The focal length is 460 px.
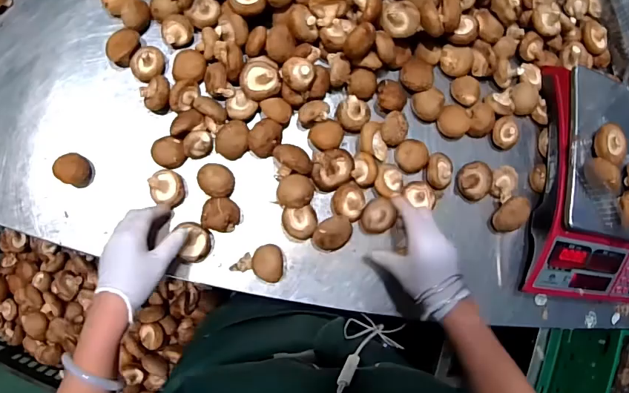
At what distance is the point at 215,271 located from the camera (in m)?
0.54

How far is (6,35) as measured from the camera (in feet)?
1.73

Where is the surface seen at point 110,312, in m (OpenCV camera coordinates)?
(-0.194, 0.119, 0.405)

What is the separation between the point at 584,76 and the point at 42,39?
75.9 centimetres

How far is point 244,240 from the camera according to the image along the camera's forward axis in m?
0.55

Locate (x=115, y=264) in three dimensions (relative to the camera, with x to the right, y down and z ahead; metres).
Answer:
(-0.202, 0.075, 0.439)

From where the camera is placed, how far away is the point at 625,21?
60.4cm

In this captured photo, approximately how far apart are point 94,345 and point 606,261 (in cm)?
65.3

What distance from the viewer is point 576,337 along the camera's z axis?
0.81 meters

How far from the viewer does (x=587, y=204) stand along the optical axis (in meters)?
0.51

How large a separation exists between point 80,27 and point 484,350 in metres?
0.65

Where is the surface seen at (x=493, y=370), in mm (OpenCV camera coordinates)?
(184, 183, 422)

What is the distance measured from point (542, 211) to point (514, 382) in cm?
26.1

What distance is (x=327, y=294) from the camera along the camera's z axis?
556 mm

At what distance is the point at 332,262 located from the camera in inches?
22.13

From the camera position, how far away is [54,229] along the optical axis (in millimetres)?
519
